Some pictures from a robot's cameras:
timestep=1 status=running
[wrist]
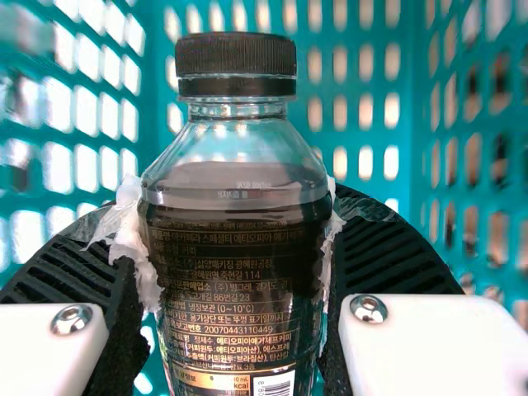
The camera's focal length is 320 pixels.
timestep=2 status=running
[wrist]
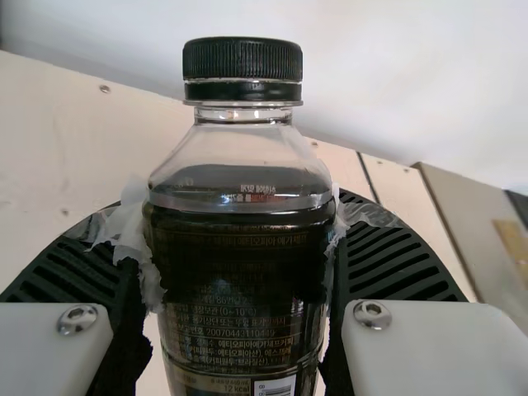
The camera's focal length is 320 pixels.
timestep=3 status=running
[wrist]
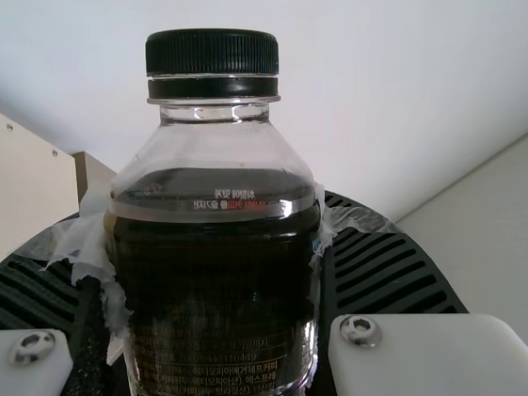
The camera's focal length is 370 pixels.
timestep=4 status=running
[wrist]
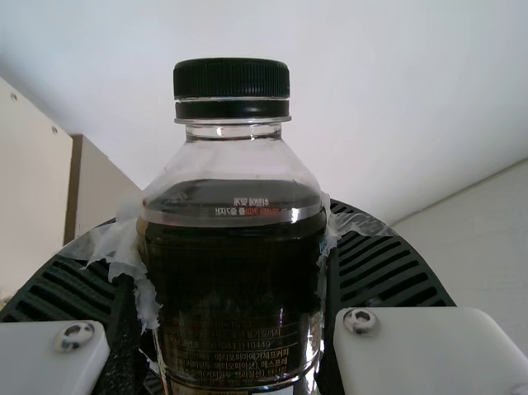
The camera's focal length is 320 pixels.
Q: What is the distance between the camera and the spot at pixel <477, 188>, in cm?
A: Around 118.0 centimeters
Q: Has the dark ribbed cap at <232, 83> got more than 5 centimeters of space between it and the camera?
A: Yes
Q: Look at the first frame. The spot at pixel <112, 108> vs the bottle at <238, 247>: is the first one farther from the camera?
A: Yes
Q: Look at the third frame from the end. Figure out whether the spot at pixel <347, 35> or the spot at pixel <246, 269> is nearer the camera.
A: The spot at pixel <246, 269>
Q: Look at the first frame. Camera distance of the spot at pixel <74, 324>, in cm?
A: Around 6.6 centimeters
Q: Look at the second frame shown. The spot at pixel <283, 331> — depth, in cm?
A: Around 9.4 centimeters
